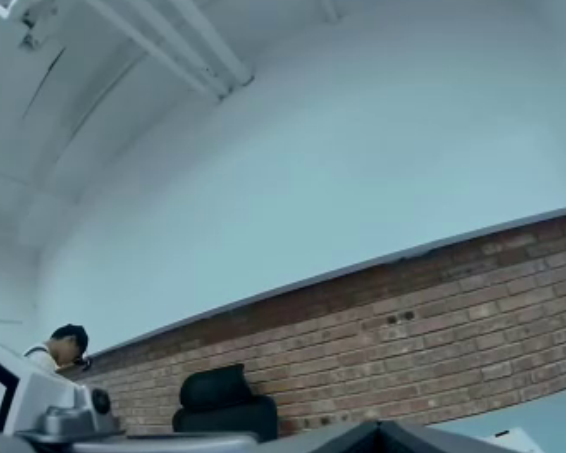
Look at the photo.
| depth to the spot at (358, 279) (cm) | 104.0 |
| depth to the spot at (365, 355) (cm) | 90.7 |
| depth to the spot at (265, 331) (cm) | 120.0 |
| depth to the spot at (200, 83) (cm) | 177.9 |
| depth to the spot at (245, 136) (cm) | 153.8 |
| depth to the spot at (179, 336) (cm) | 151.9 |
